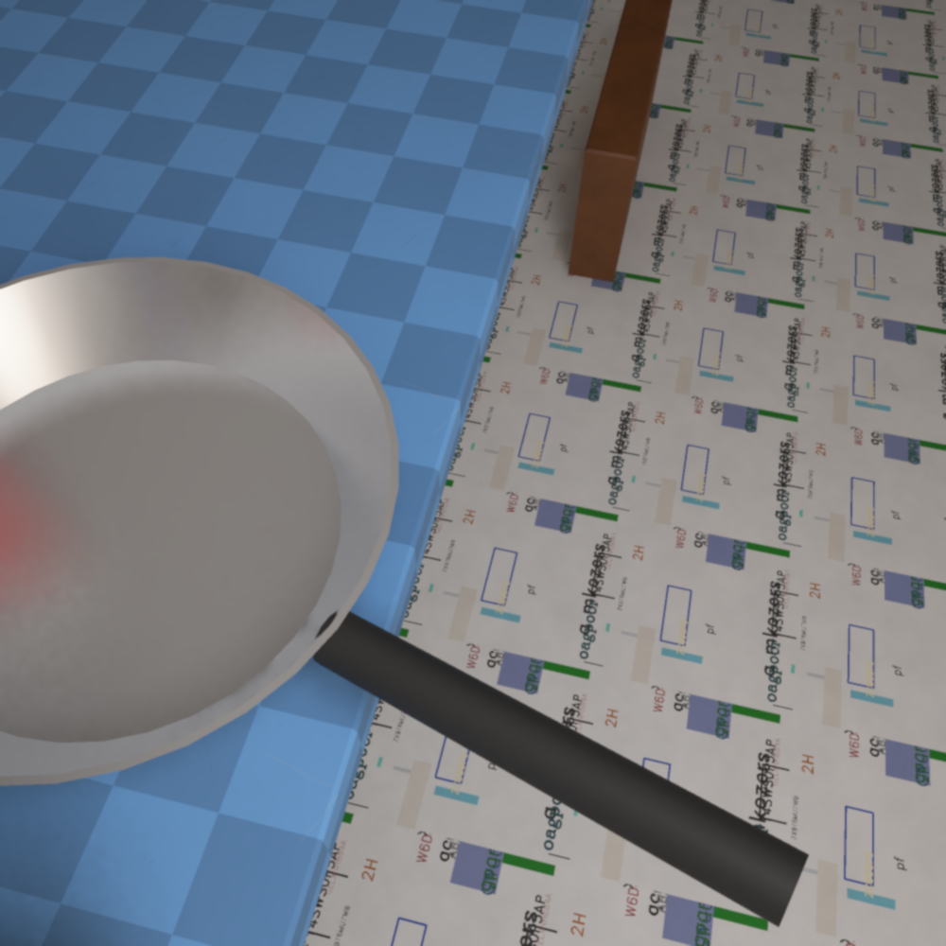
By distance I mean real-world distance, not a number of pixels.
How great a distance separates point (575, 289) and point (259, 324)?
4.205 ft

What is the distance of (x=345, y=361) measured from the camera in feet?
1.338

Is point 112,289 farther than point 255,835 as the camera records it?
Yes

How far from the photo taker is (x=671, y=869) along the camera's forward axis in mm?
1127

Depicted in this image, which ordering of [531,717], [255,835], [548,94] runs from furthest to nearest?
1. [548,94]
2. [255,835]
3. [531,717]

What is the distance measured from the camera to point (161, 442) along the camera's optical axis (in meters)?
0.425

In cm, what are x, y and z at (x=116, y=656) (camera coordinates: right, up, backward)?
(-14.0, -7.2, -36.8)

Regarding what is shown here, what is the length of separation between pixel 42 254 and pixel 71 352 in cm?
8.8

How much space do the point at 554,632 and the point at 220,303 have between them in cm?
93.9

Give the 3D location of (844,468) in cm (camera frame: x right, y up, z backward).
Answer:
(57.5, 0.7, -145.4)

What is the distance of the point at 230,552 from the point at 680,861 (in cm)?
21.8

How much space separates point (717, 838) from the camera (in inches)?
10.60

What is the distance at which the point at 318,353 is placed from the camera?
1.376 ft

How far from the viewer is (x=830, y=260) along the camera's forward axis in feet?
5.603

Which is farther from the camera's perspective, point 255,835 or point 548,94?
point 548,94

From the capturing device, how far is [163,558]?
0.393 meters

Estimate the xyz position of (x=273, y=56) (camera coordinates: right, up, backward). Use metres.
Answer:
(-0.127, 0.265, -0.598)

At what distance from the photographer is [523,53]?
603 mm

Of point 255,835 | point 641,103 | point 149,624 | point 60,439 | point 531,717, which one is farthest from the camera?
point 641,103

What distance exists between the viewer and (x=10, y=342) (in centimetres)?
43.0

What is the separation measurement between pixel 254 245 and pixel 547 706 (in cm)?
87.7

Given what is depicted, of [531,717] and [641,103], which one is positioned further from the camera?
[641,103]

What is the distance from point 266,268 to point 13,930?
0.319m
